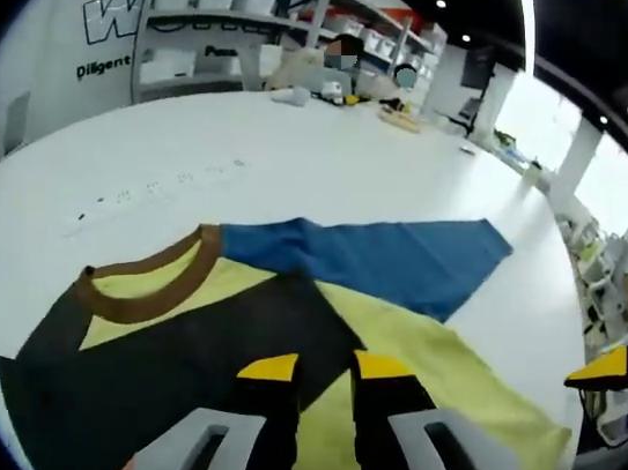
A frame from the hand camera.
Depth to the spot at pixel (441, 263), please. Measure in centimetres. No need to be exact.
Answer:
about 25 centimetres
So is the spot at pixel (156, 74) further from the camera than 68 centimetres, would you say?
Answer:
yes
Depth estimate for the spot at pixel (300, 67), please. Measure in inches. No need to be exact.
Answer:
about 37 inches
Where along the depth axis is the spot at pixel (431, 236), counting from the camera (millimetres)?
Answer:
about 291 millimetres
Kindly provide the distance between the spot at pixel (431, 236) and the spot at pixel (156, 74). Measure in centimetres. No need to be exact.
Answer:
about 193 centimetres
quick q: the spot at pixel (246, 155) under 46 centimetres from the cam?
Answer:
yes
